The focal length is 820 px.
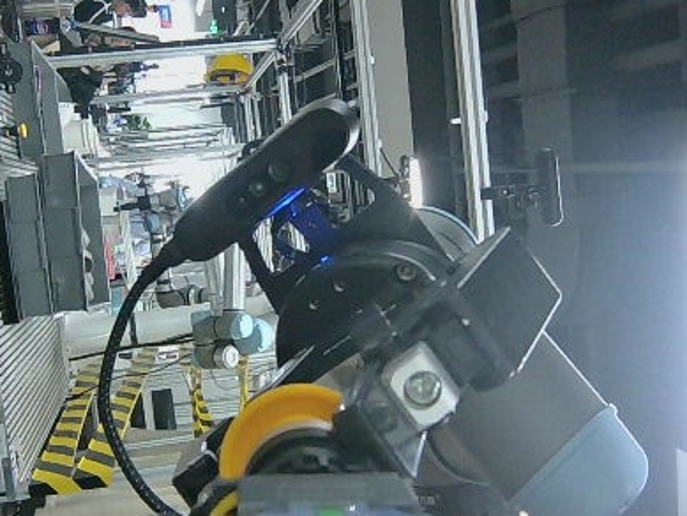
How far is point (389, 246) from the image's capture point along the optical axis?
0.312 metres

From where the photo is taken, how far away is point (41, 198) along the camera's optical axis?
2006 millimetres

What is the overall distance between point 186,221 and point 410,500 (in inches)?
7.38

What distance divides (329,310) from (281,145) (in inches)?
2.63

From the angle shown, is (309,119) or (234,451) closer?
(234,451)

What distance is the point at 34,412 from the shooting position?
2154 millimetres

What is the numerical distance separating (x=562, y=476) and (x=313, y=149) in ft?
0.714

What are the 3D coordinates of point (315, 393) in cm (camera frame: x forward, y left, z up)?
(23.2, 0.8, -3.8)

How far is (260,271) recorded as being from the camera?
334mm

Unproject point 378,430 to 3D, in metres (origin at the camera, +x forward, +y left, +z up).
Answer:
(0.206, -0.009, -0.043)

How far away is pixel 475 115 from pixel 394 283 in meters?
1.177

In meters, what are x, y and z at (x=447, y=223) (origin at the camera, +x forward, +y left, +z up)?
(0.421, -0.052, 0.017)

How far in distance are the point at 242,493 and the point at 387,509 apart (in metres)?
0.029

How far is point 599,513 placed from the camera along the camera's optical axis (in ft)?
1.399

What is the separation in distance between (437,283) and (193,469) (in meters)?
0.095

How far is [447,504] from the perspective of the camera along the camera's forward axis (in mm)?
256

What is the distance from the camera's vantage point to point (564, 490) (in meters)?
0.420

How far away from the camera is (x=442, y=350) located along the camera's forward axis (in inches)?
8.60

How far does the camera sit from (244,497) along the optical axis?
0.534 feet
